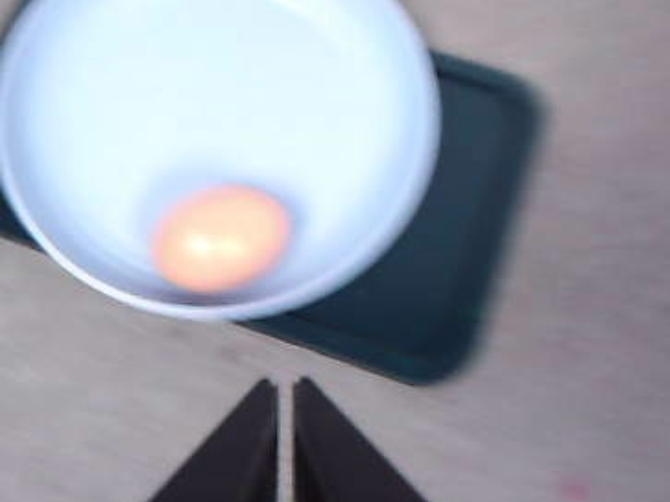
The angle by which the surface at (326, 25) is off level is 39 degrees.
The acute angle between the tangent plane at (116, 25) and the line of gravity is 73 degrees.
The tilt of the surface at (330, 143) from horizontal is 17 degrees.
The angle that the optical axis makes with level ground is 69 degrees.
